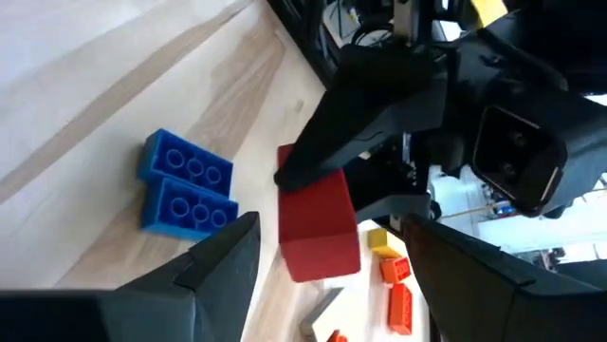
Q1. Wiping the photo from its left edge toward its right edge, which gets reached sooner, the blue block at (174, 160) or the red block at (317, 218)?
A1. the blue block

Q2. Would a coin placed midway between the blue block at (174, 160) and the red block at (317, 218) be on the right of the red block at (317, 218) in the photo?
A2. no

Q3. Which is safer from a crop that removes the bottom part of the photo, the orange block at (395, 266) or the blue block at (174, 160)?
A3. the blue block

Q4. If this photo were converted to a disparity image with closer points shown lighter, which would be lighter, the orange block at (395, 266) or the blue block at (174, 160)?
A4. the blue block

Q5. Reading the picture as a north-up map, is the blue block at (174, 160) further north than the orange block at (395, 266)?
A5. yes

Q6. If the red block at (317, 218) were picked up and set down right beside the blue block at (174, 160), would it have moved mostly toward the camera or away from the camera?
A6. away from the camera

